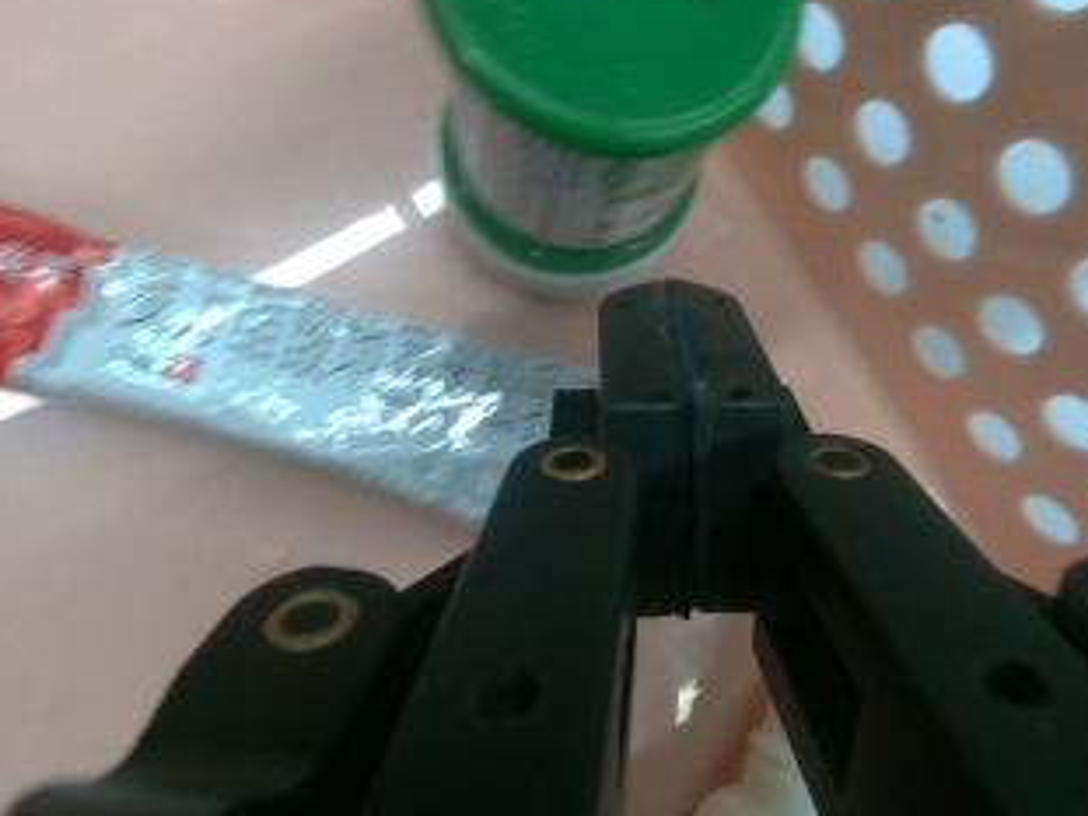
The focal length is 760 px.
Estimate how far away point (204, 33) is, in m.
0.120
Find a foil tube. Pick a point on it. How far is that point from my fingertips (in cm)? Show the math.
Where the fingertips would meet: pixel (657, 363), depth ≈ 10.8 cm
Foil tube: pixel (211, 351), depth ≈ 9.9 cm
Ahead = object depth - fingertip depth = 9.9 - 10.8 = -0.9 cm
Right of the fingertips ≈ -5.8 cm
Down from the fingertips ≈ -0.1 cm
Total distance = sqrt(ahead^2 + right^2 + down^2) = sqrt((-0.9)^2 + (-5.8)^2 + (-0.1)^2) = 5.9 cm
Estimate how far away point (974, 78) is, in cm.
8.3
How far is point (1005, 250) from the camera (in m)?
0.092
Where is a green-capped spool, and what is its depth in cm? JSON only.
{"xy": [599, 117], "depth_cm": 7.3}
